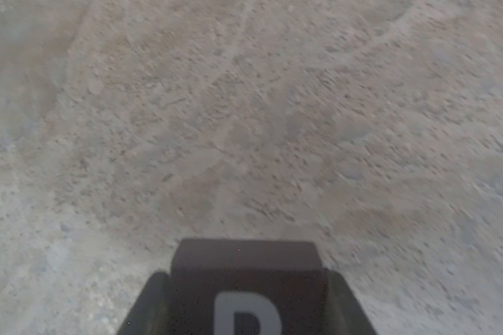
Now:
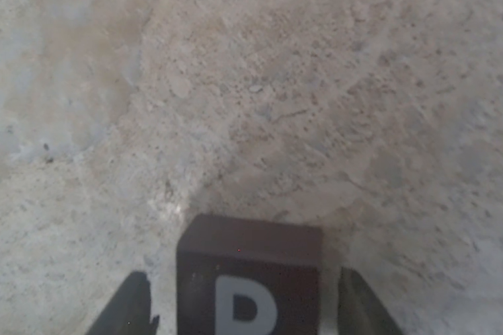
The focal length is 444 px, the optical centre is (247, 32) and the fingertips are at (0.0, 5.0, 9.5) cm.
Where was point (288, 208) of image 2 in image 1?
[172, 172]
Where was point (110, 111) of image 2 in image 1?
[40, 108]
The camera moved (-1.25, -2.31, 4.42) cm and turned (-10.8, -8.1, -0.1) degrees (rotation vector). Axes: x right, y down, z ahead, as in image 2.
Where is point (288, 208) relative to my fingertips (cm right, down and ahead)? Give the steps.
In image 1: (172, 172)
Lens distortion: small
Corrected for the turn = (172, 172) rotated by (10.8, 8.1, 0.1) degrees = (237, 83)
Disparity in y = 83 - 208 = -125 px
Pixels from centre = 83 - 32 = 51 px
Depth = (focal length * move down - pixels from centre * move ahead) / disparity = (444 * (-2.31) - 51 * 4.42) / (-125) = (-1025.64 - 225.42) / (-125) = -1251.06 / (-125) = 10.0 cm
Right of the camera: about 0.9 cm
Down from the camera: about 3.7 cm
From the fingertips = (right, down, depth) - fingertips = (0.9, 3.7, 10.0) - (0.0, 5.0, 9.5) = (0.9, -1.3, 0.5) cm
If I closed now, would that point be between the fingertips? maybe
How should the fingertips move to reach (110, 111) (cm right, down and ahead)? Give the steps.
In image 1: (40, 108)
Lens distortion: small
Corrected for the turn = (40, 108) rotated by (10.8, 8.1, 0.1) degrees = (114, 21)
Disparity in y = 21 - 111 = -90 px
Pixels from centre = 21 - 32 = -11 px
Depth = (focal length * move down - pixels from centre * move ahead) / disparity = (444 * (-2.31) - (-11) * 4.42) / (-90) = (-1025.64 - (-48.62)) / (-90) = -977.02 / (-90) = 10.9 cm
Right of the camera: about -3.3 cm
Down from the camera: about 1.8 cm
From the fingertips = (right, down, depth) - fingertips = (-3.3, 1.8, 10.9) - (0.0, 5.0, 9.5) = (-3.3, -3.2, 1.4) cm
If I closed now, would that point be between the fingertips? no
